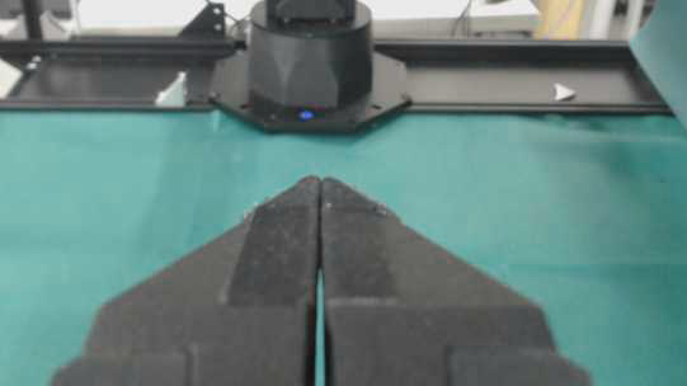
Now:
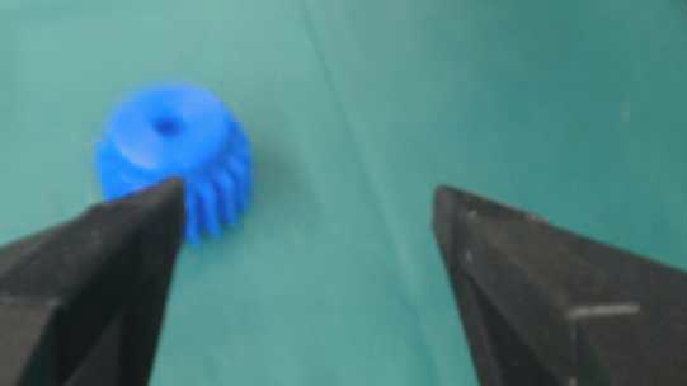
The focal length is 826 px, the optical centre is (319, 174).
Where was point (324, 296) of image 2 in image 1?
out of view
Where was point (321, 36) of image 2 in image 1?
hidden
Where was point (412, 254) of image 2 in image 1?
out of view
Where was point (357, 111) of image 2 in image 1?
out of view
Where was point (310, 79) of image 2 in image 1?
hidden
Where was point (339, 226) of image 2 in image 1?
out of view
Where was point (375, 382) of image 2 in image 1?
out of view
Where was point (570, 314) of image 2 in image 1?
on the gripper
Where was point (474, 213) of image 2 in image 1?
on the gripper
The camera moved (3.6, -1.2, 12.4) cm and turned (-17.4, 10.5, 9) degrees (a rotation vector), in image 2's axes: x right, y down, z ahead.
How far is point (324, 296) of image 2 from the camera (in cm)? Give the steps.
In image 1: out of view, so can't triangulate
Depth ≈ 33.5 cm
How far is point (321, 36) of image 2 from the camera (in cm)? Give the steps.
In image 1: hidden, so can't triangulate
Depth ≈ 45.1 cm
